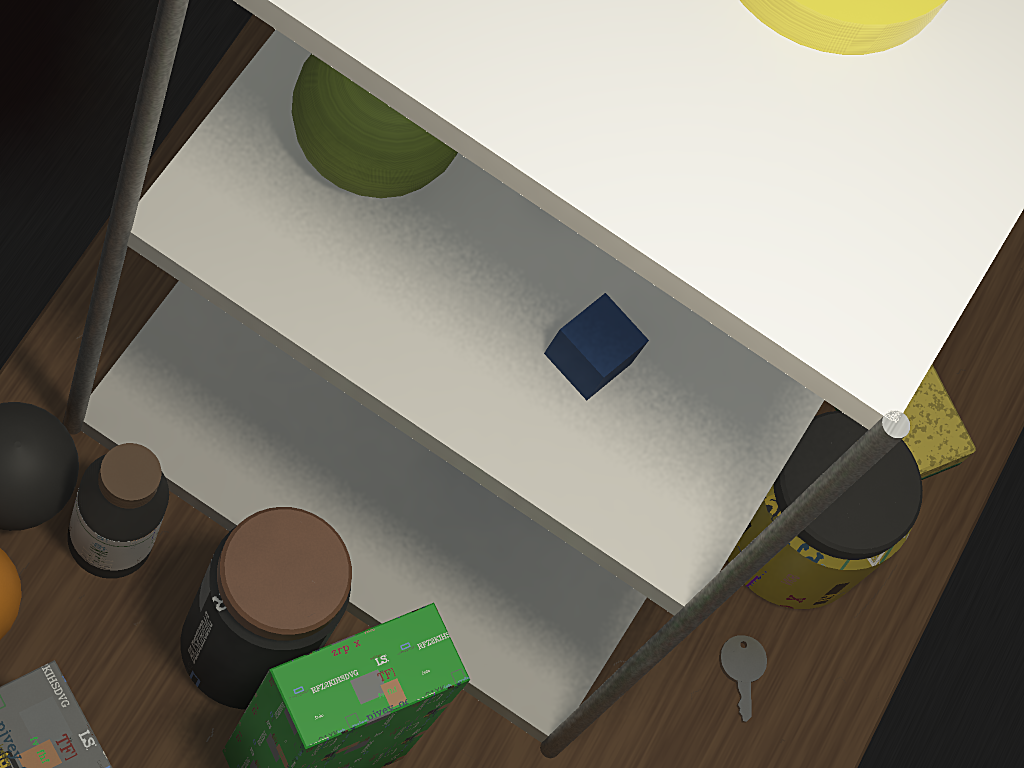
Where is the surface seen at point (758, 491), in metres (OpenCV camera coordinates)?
(0.113, 0.049, 1.195)

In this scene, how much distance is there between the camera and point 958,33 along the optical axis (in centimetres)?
101.2

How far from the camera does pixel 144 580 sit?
1382mm

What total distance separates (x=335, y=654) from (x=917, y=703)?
108.2 cm

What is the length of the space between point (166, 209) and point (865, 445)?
14.69 inches

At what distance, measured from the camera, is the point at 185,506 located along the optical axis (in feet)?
4.599

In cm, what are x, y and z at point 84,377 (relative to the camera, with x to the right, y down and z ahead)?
(-21.7, -0.3, 132.4)

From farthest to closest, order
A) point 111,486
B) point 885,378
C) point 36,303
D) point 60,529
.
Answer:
point 36,303 → point 60,529 → point 111,486 → point 885,378

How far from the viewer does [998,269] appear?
157.7 cm

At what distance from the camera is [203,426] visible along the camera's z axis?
1.405m

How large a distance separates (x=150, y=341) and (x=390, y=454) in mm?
144

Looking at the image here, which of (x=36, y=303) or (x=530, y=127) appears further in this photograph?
(x=36, y=303)

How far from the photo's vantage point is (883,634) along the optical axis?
1.472m

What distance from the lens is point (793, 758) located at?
56.37 inches

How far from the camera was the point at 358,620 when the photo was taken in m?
1.402

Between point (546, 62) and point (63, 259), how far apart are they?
1.262 meters

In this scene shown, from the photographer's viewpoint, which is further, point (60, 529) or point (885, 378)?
point (60, 529)

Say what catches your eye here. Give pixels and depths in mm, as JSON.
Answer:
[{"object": "key", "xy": [743, 668], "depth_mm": 1440}, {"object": "box", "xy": [352, 699], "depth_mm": 1213}]
